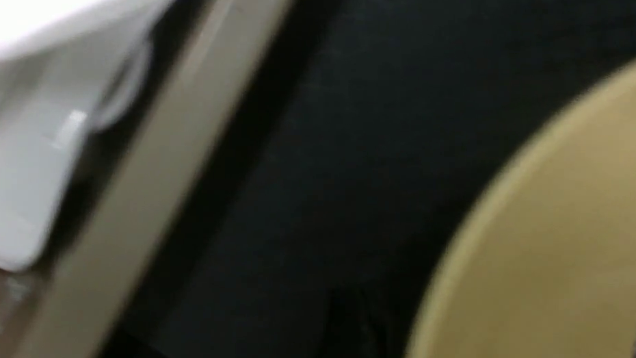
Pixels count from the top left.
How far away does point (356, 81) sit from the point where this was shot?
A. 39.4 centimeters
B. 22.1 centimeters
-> B
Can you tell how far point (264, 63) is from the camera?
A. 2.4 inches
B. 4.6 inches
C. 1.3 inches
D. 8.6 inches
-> D
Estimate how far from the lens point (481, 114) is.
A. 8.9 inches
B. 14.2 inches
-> A
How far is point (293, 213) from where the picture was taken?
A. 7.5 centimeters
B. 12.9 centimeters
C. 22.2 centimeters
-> C
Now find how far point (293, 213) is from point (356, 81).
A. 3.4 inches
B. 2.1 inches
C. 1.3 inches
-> B
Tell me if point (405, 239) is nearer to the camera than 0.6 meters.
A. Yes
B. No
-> A
